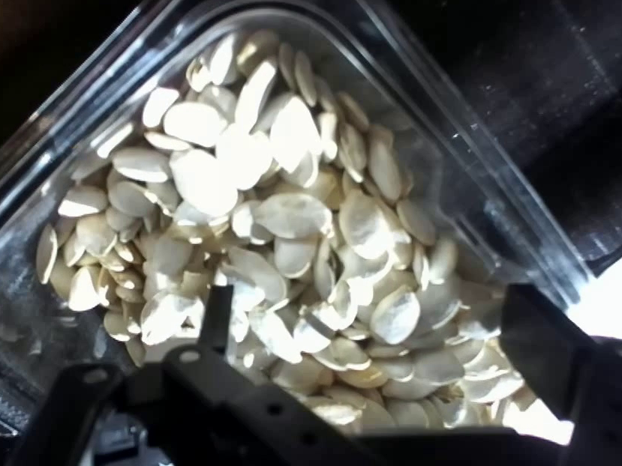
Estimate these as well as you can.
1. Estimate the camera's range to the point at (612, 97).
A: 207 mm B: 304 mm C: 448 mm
A
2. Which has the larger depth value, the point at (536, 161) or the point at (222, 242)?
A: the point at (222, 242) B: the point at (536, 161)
B
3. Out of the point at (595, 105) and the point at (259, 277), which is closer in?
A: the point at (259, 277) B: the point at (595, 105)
A
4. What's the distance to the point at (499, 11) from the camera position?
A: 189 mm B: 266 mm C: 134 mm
A
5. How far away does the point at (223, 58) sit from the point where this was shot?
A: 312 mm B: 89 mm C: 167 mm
C
